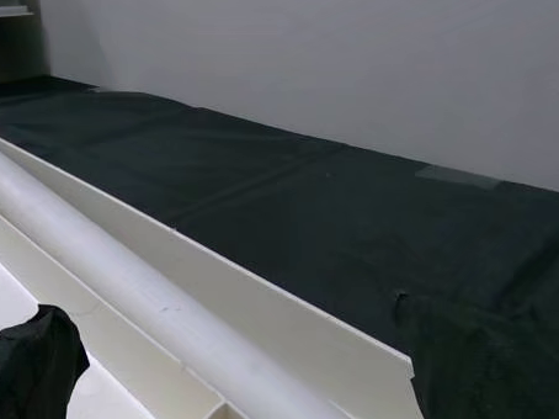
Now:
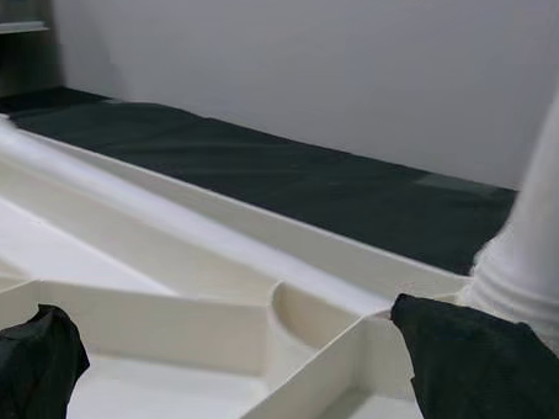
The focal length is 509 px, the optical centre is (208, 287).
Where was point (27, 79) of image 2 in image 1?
[11, 66]
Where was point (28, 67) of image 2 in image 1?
[12, 53]
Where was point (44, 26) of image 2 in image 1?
[29, 11]
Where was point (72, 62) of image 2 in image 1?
[57, 48]
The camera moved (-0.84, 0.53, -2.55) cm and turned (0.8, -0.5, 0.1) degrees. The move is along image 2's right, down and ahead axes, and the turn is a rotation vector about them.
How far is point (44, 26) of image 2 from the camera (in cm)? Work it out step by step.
In image 1: (29, 11)
Lens distortion: small
Without the rotation = (29, 11) rotated by (-0.8, 0.5, -0.1) degrees = (35, 21)
Parallax in x = 35 − 44 = -9 px, too small to triangulate
Estimated depth ≈ 82.2 cm
